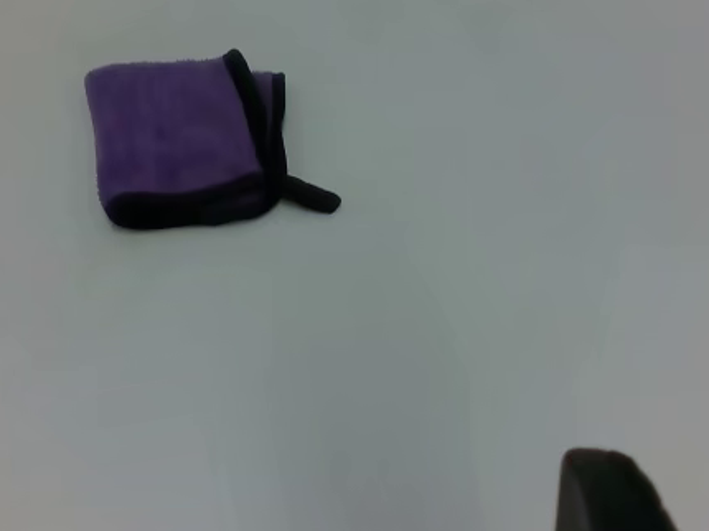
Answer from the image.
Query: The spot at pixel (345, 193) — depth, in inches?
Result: 23
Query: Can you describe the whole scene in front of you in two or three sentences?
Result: I'm looking at a smooth, pale surface that is mostly empty. A folded purple cloth with black trim lies toward the upper left, with a short black tab sticking out from its corner. A dark shape, probably part of my gripper, pokes into view at the bottom right.
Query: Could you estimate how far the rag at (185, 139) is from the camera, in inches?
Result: 23
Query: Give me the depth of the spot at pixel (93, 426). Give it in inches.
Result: 20
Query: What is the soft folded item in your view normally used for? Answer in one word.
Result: Cleaning
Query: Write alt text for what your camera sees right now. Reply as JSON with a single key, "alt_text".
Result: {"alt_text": "A folded purple cloth with black edging and a small black loop lies on a plain pale surface, with a dark object partly visible in the bottom right corner."}
